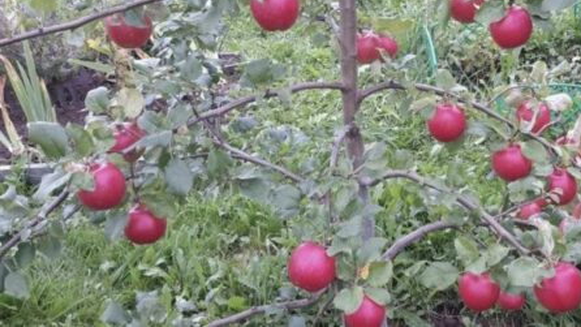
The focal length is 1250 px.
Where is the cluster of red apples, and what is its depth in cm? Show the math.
Position in the image: (119, 186)
Edges: (117, 125), (138, 244)
Size in the image = sqrt((138 - 117)^2 + (244 - 125)^2) = 121 px
Real size: about 19.1 cm
Distance = focal length * real size / size in the image = 1250 * 19.1 / 121 = 197.3 cm
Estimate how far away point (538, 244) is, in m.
2.041
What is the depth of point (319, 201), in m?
2.157
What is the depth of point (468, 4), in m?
2.014
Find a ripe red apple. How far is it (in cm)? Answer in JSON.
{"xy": [275, 8], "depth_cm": 191.1}
